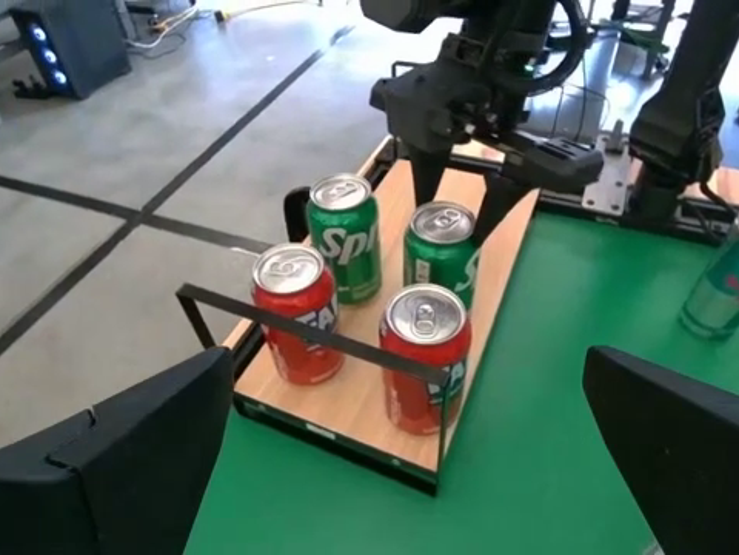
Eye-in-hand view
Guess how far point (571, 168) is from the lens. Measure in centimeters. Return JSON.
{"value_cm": 34.4}
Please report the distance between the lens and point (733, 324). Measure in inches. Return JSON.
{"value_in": 19.8}
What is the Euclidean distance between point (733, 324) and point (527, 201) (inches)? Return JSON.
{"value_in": 10.4}
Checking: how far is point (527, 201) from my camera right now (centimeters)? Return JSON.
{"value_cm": 64.8}
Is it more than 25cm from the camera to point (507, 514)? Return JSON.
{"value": true}
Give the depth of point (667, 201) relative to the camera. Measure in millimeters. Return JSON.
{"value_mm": 606}
